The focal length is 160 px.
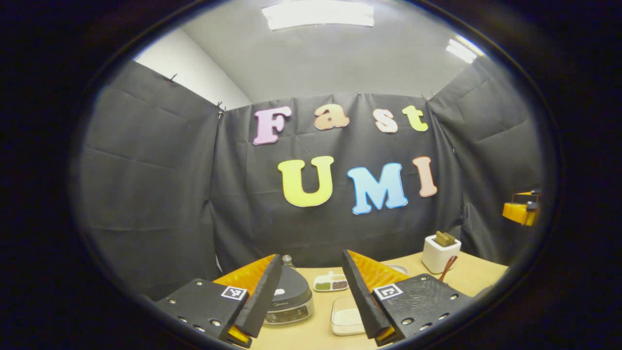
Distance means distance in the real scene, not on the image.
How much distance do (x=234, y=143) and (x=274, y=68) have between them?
203.4cm

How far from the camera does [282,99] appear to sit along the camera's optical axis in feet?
4.197

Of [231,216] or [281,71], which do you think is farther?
[281,71]

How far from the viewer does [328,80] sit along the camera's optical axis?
2.257 m

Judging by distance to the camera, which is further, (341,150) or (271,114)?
(271,114)

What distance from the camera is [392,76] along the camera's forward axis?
179.2 centimetres

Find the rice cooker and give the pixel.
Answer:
(291, 297)

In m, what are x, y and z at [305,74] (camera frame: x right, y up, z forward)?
(-0.090, 2.012, 2.156)

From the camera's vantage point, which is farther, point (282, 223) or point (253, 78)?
point (253, 78)

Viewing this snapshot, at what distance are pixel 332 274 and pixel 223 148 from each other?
132.2cm

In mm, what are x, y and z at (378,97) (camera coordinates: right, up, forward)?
(611, 800, 1141)

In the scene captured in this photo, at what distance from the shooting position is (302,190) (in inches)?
39.82

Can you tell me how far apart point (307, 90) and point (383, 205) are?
268.1 cm

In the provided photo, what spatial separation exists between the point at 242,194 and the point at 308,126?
76.4cm

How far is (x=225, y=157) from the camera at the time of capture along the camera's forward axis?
1124mm

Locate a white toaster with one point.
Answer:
(437, 253)

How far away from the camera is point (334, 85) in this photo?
2.349 m

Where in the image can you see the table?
(475, 277)

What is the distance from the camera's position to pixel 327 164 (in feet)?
3.382

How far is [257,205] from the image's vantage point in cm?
100.1
